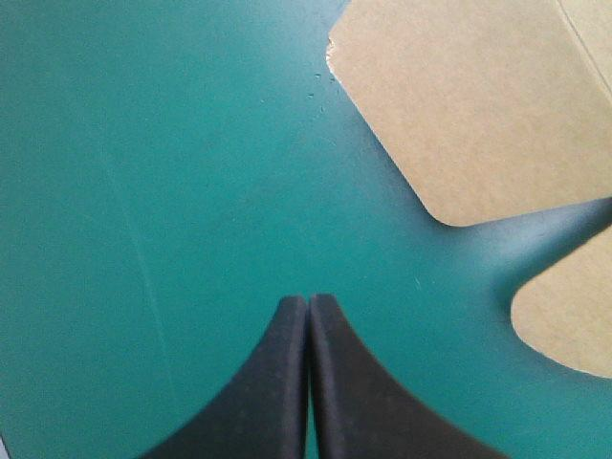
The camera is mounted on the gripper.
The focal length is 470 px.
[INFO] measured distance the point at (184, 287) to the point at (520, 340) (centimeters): 21.9
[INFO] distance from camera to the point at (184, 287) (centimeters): 33.6
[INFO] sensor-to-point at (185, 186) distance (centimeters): 33.5
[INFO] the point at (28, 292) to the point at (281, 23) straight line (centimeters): 28.4
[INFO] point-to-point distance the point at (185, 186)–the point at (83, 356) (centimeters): 15.4
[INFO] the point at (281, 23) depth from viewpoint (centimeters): 31.3
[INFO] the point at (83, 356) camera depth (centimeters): 36.1
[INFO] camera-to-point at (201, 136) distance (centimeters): 33.1
